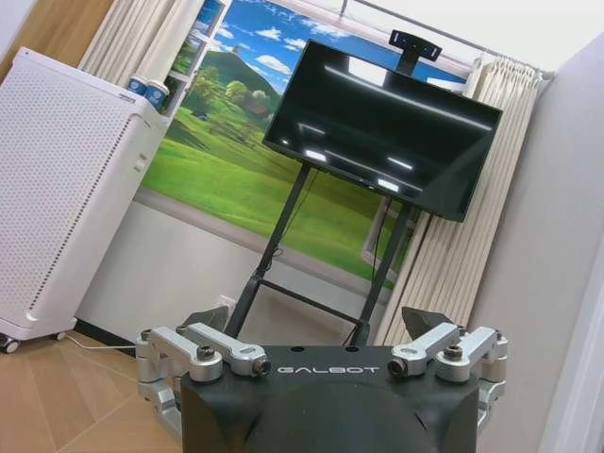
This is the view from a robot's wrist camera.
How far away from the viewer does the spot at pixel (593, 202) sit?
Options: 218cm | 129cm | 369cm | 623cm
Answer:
129cm
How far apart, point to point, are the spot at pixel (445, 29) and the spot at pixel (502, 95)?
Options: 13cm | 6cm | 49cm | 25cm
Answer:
49cm
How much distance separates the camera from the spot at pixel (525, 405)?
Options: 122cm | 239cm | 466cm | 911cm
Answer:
122cm
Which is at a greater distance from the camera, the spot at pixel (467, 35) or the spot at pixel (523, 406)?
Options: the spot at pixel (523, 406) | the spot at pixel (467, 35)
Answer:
the spot at pixel (467, 35)
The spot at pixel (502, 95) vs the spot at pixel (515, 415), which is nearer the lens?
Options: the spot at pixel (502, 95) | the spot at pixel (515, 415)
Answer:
the spot at pixel (515, 415)
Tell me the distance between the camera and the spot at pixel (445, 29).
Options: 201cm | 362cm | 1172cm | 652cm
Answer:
201cm
